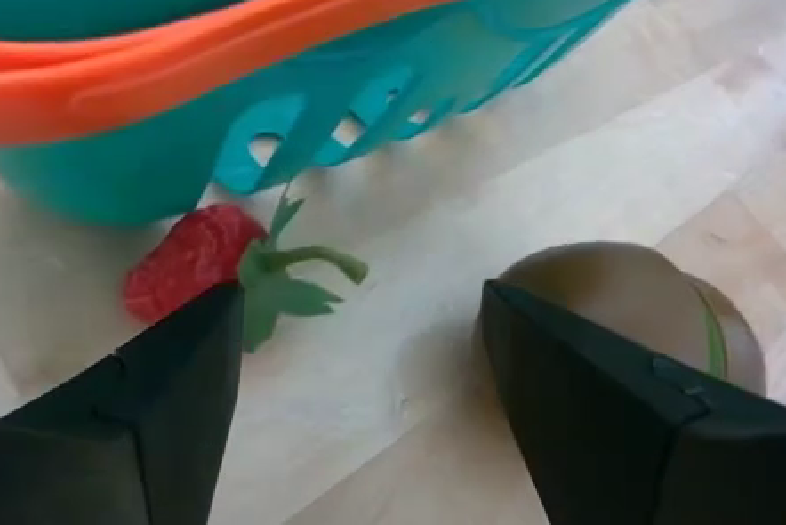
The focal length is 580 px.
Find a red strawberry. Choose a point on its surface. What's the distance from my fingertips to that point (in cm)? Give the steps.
Where the fingertips would meet: at (368, 310), depth ≈ 11.0 cm
Red strawberry: at (191, 264), depth ≈ 11.9 cm
Forward = object depth - fingertip depth = 11.9 - 11.0 = 0.9 cm
Right of the fingertips ≈ -3.6 cm
Down from the fingertips ≈ -0.8 cm
Total distance = sqrt(forward^2 + right^2 + down^2) = sqrt(0.9^2 + (-3.6)^2 + (-0.8)^2) = 3.8 cm
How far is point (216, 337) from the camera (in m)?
0.085
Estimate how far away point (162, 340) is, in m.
0.079
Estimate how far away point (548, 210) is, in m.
0.188
